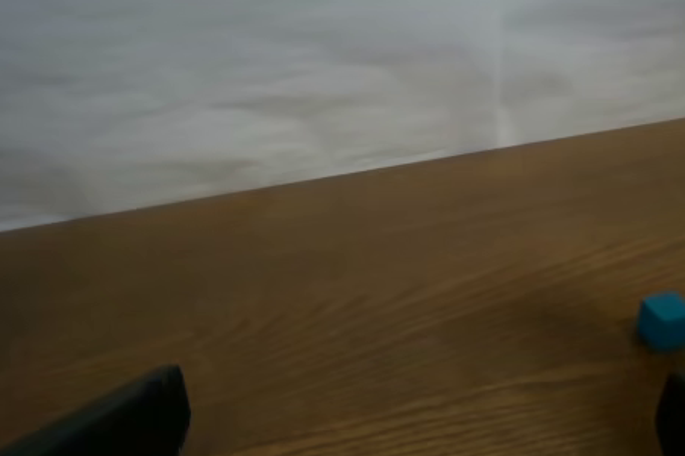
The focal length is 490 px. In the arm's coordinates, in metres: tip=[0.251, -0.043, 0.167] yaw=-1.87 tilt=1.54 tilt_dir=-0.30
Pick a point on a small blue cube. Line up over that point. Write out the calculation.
Small blue cube: at (667, 315)
Going straight down, the gripper lands: below the picture
Offset right in the picture ≈ 0.144 m
Offset up in the picture ≈ 0.199 m
Picture right, in the arm's axes = (cos(yaw), sin(yaw)) = (cos(-1.87), sin(-1.87)) = (-0.295, -0.956)
Picture up, in the arm's axes = (-sin(yaw), cos(yaw)) = (0.956, -0.295)
Move = offset right * picture right + offset up * picture up = 0.144 * (-0.295, -0.956) + 0.199 * (0.956, -0.295) = (0.148, -0.196) m
Target = tip + move = (0.251, -0.043) + (0.148, -0.196) = (0.399, -0.239) m
Distance to move = sqrt(0.148^2 + (-0.196)^2) = 0.246 m
Lined up before the move (within 0.02 m)? 0.246 >= 0.02, so no
